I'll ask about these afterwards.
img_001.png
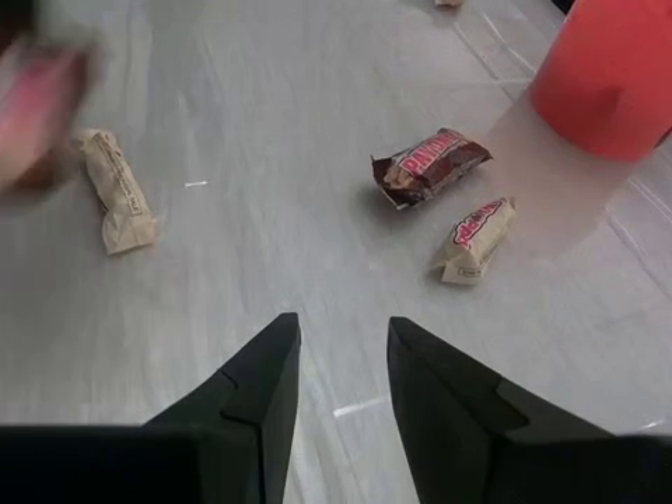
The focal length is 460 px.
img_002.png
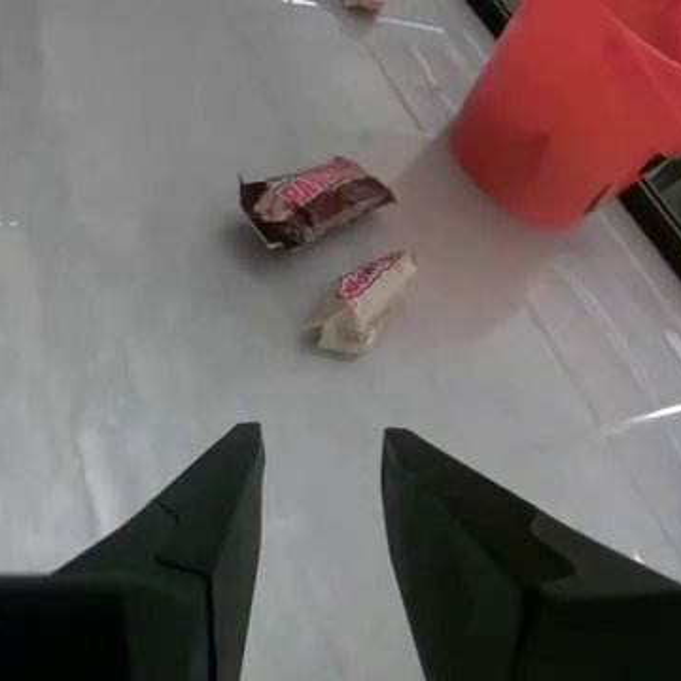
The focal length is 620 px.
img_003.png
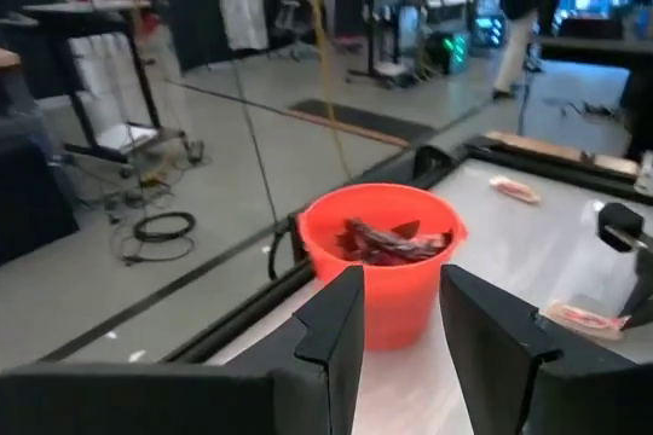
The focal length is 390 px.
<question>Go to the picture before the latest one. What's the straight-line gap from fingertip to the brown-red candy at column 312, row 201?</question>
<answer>18.3cm</answer>
